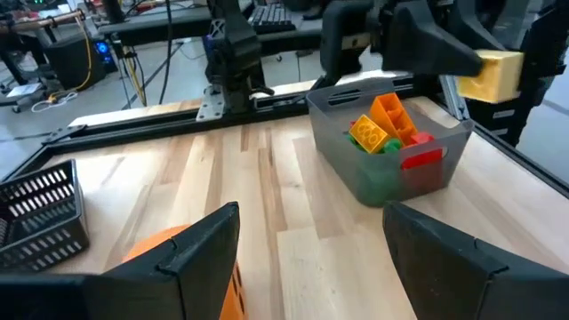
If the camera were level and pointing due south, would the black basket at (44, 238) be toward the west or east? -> east
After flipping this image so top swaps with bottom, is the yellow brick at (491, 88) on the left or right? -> right
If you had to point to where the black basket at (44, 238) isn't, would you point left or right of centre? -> right
